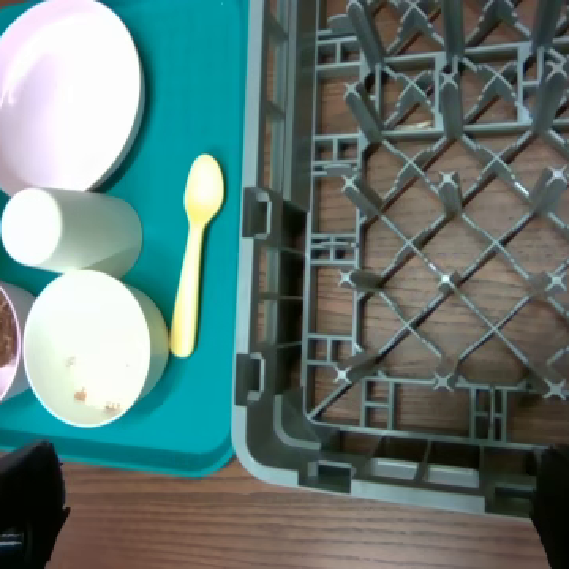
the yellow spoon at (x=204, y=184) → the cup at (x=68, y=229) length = 10.6 cm
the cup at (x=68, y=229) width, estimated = 6.1 cm
